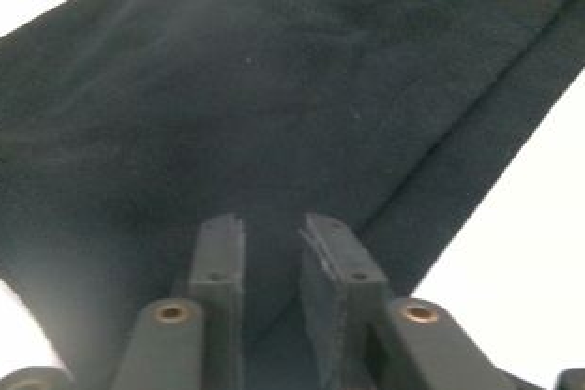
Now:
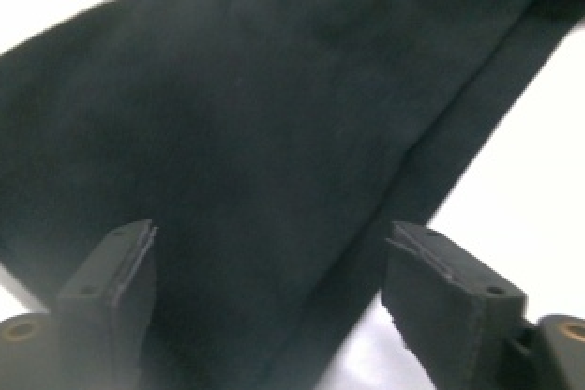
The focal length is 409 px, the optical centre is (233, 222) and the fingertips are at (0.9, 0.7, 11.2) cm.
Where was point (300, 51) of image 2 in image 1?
[320, 26]
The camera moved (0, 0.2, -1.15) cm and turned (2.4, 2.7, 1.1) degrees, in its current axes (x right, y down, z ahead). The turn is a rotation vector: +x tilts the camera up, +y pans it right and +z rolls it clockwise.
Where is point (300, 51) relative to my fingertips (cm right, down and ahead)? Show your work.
In image 1: (320, 26)
Lens distortion: small
With the camera's turn undone = (320, 26) rotated by (-2.4, -2.7, -1.1) degrees = (295, 47)
Shift in x = 295 - 300 = -5 px, too small to triangulate
Depth ≈ 18.0 cm
Right of the camera = (x - centre x) * depth / focal length = (300 - 233) * 18.0 / 409 = 2.9 cm
Down from the camera = (y - centre y) * depth / focal length = (51 - 222) * 18.0 / 409 = -7.5 cm
From the fingertips = (right, down, depth) - fingertips = (2.9, -7.5, 18.0) - (0.9, 0.7, 11.2) = (2.0, -8.2, 6.8) cm
Between the fingers? no
